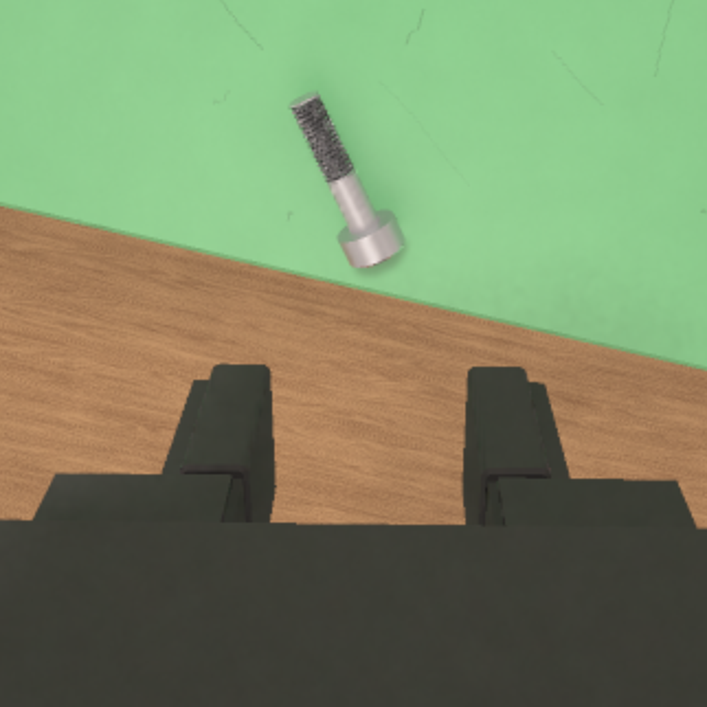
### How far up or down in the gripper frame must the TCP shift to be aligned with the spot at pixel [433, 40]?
up 0.03 m

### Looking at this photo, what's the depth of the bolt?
0.24 m

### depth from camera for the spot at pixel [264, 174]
0.25 m

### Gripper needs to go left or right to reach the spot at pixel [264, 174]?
left

